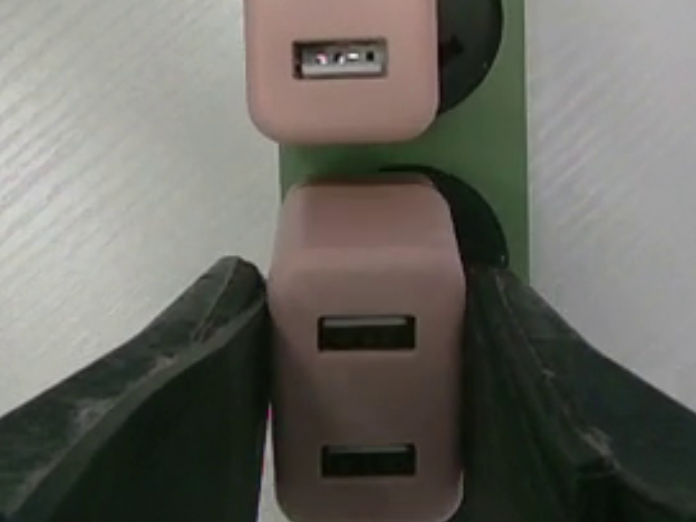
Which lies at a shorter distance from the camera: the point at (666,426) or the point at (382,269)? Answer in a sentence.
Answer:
Between the point at (666,426) and the point at (382,269), the one that comes first in depth is the point at (666,426).
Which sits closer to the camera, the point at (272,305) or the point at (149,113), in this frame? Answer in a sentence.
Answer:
Comparing the point at (272,305) with the point at (149,113), the nearer to the camera is the point at (272,305).
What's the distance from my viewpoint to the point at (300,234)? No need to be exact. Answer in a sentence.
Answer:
Looking through the camera, the point at (300,234) is about 139 mm away.
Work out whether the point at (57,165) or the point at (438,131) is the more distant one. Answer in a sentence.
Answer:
Comparing the point at (438,131) and the point at (57,165), the more distant object is the point at (57,165).
